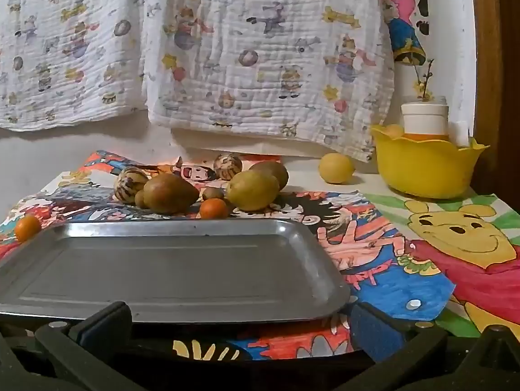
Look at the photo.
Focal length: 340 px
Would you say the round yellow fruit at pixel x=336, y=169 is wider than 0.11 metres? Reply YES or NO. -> NO
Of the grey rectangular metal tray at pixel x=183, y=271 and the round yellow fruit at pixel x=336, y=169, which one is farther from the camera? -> the round yellow fruit
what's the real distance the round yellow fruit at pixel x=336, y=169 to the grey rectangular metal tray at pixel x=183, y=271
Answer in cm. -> 37.1 centimetres
